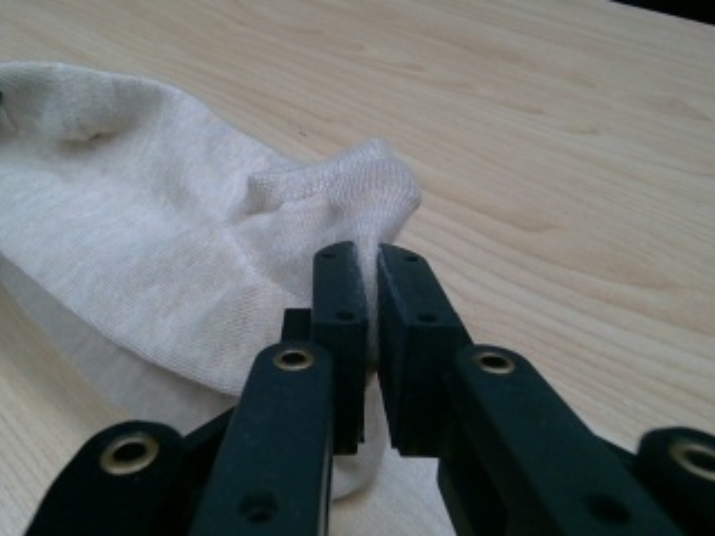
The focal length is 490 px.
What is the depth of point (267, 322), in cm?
10.2
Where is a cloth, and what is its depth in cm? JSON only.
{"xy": [130, 257], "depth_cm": 12.2}
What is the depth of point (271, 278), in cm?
11.0
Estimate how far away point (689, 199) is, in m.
0.236
